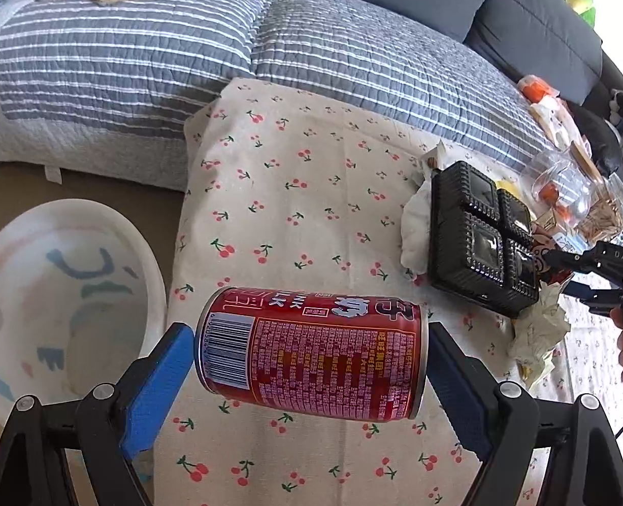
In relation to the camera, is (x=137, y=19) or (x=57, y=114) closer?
(x=137, y=19)

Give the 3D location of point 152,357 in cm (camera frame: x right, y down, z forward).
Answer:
(-5.1, 3.4, 8.7)

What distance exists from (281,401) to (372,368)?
1.37 inches

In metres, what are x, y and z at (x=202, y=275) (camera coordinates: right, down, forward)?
(-0.074, 0.016, 0.204)

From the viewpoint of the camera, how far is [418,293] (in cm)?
24.9

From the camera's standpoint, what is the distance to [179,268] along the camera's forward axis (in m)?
0.203

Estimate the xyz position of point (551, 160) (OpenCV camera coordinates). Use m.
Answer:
(0.368, -0.138, 0.359)

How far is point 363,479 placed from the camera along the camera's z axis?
159mm

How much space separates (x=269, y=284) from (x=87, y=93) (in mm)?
394

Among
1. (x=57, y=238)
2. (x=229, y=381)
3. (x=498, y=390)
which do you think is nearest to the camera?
(x=498, y=390)

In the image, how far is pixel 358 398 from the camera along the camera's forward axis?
95mm

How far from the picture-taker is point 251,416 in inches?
6.52

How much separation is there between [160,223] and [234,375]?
1.565 ft

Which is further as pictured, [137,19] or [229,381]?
[137,19]

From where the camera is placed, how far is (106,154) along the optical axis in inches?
16.26

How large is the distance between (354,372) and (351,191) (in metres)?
0.211

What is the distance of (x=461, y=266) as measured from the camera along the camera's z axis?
195mm

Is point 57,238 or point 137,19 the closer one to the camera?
point 57,238

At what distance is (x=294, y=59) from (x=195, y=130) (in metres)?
0.155

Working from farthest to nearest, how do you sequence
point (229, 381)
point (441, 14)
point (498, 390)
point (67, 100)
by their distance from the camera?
point (441, 14) → point (67, 100) → point (229, 381) → point (498, 390)

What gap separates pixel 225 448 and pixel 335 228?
0.183 meters

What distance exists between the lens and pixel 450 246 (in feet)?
0.684

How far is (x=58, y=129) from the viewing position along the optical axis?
0.356m
